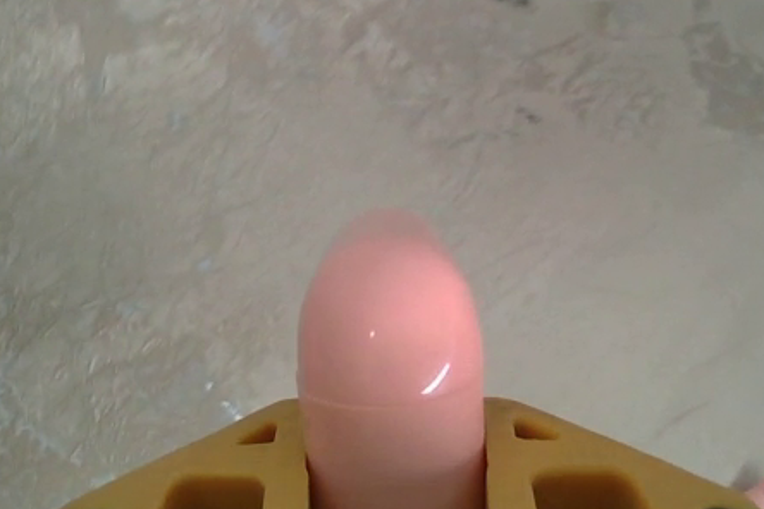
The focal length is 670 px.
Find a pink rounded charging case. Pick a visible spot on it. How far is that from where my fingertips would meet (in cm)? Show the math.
Where the fingertips would meet: pixel (396, 434), depth ≈ 9.4 cm
Pink rounded charging case: pixel (388, 324), depth ≈ 7.0 cm
Ahead = object depth − fingertip depth = 7.0 − 9.4 = -2.4 cm
Right of the fingertips ≈ -0.1 cm
Down from the fingertips ≈ -2.0 cm
Total distance = √(ahead² + right² + down²) = √((-2.4)² + (-0.1)² + (-2.0)²) = 3.1 cm
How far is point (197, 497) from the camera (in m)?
0.072
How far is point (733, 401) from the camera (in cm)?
28.1
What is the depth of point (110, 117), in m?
0.216
